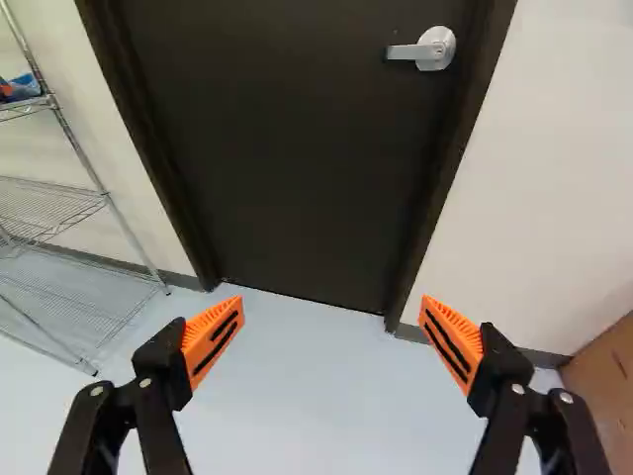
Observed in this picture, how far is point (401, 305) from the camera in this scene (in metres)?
0.920

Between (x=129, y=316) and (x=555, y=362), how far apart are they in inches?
70.40

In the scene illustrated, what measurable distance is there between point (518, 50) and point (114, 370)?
1.493 m

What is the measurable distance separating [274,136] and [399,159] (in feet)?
1.239

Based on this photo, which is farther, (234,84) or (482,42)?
(234,84)

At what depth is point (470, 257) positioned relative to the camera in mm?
744

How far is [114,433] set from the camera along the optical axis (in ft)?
0.322

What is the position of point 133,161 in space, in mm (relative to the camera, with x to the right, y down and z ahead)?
(-675, -304, 826)

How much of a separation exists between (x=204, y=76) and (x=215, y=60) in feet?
0.196

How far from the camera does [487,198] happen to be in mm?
627

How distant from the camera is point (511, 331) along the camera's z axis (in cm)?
88.2

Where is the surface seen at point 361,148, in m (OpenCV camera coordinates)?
(0.107, -0.284, 0.677)

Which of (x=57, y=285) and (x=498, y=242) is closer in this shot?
(x=498, y=242)

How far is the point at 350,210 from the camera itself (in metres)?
0.809

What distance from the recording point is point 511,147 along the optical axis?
0.547 meters

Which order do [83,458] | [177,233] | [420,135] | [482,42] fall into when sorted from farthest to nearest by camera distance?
[177,233] → [420,135] → [482,42] → [83,458]

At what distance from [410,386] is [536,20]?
103.7 cm

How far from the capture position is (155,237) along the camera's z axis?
41.93 inches

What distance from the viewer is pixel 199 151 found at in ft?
2.669

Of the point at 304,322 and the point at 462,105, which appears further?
the point at 304,322

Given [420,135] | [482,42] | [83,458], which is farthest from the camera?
[420,135]

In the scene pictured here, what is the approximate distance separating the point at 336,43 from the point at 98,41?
24.13 inches

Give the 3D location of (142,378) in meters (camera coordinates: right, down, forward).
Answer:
(-0.078, 0.056, 0.100)
